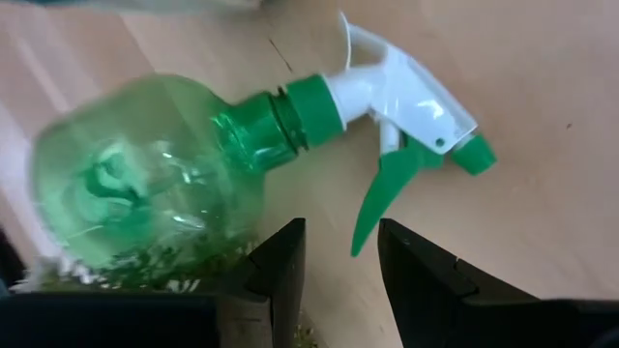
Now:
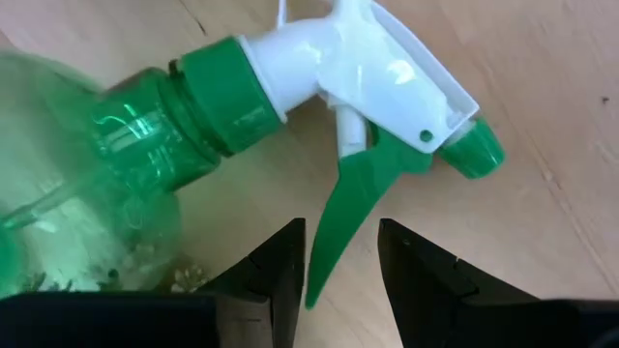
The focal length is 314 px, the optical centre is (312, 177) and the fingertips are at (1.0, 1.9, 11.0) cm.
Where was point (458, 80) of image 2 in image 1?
[464, 108]
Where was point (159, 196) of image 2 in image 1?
[256, 173]
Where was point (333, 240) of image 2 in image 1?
[371, 215]
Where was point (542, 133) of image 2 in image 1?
[524, 147]
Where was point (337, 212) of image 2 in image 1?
[376, 194]
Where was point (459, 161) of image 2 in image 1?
[463, 161]
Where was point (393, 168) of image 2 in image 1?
[417, 163]
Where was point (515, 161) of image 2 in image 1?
[504, 166]
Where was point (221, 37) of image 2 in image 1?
[310, 74]
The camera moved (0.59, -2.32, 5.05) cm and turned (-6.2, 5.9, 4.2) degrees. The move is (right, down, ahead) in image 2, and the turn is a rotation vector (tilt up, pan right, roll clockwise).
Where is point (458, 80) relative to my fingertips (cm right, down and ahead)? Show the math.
Match in image 1: (464, 108)
Lens distortion: small
Without the rotation = (464, 108) rotated by (6.2, -5.9, -4.2) degrees = (423, 65)
Disparity in x = 423 - 458 = -35 px
Pixels from centre = 423 - 312 = 111 px
Depth = (focal length * move right - pixels from centre * move ahead) / disparity = (314 * 0.59 - 111 * 5.05) / (-35) = (185.26 - 560.55) / (-35) = -375.29 / (-35) = 10.7 cm
Right of the camera = (x - centre x) * depth / focal length = (458 - 312) * 10.7 / 314 = 5.0 cm
Down from the camera = (y - centre y) * depth / focal length = (80 - 177) * 10.7 / 314 = -3.3 cm
From the fingertips = (right, down, depth) - fingertips = (5.0, -3.3, 10.7) - (1.0, 1.9, 11.0) = (4.0, -5.2, -0.3) cm
Is that point where the fingertips would close? no
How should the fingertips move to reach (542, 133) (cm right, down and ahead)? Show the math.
Match in image 1: (524, 147)
Lens distortion: small
Without the rotation = (524, 147) rotated by (6.2, -5.9, -4.2) degrees = (479, 101)
Disparity in x = 479 - 542 = -63 px
Pixels from centre = 479 - 312 = 167 px
Depth = (focal length * move right - pixels from centre * move ahead) / disparity = (314 * 0.59 - 167 * 5.05) / (-63) = (185.26 - 843.35) / (-63) = -658.09 / (-63) = 10.4 cm
Right of the camera = (x - centre x) * depth / focal length = (542 - 312) * 10.4 / 314 = 7.6 cm
Down from the camera = (y - centre y) * depth / focal length = (133 - 177) * 10.4 / 314 = -1.5 cm
From the fingertips = (right, down, depth) - fingertips = (7.6, -1.5, 10.4) - (1.0, 1.9, 11.0) = (6.6, -3.4, -0.6) cm
Is that point where the fingertips would close? no
